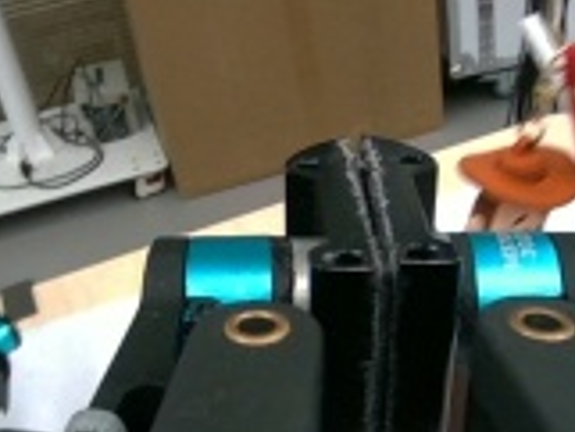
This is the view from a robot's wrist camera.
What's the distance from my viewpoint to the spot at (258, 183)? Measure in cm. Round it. Approximately 195 centimetres.
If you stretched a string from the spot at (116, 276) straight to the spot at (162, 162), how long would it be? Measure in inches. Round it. Roughly 57 inches in a straight line.
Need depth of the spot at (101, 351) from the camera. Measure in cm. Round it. About 42 centimetres from the camera.
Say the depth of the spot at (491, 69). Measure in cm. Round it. I'd say 207 centimetres.
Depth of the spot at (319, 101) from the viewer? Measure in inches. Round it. About 76 inches from the camera.
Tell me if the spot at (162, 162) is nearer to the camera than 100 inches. yes
